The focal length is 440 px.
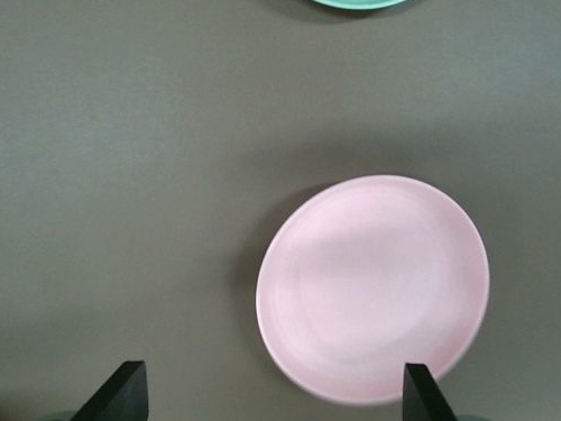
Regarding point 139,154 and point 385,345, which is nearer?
point 139,154

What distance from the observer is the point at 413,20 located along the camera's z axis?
0.355 meters

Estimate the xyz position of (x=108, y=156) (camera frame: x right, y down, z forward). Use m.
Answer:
(-0.132, -0.041, 0.342)

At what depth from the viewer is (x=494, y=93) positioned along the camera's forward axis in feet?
1.221

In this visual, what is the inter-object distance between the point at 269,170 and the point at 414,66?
148mm

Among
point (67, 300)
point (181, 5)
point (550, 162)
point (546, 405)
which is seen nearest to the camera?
point (181, 5)

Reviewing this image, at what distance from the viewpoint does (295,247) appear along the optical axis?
14.42 inches

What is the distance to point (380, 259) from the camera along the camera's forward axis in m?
0.379

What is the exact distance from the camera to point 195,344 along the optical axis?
373 millimetres

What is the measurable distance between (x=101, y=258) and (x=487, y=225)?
13.27 inches

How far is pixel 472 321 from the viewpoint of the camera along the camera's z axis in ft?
1.242

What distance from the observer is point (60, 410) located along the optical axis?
367 millimetres

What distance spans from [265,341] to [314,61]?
9.09 inches

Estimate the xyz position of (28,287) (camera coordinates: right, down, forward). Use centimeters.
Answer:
(-19.9, 6.1, 34.9)

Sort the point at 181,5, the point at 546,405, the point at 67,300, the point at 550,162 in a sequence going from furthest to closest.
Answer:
the point at 546,405 > the point at 550,162 > the point at 67,300 > the point at 181,5

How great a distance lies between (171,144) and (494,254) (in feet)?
0.998

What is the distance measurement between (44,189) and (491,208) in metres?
0.378

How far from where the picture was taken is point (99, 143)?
13.40 inches

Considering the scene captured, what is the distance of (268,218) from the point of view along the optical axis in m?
0.365

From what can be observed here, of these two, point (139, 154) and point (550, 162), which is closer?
point (139, 154)

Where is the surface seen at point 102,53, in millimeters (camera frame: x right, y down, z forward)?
(-132, -116, 332)

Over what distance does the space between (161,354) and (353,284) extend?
17.6 cm

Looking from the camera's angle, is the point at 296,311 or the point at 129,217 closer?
the point at 129,217
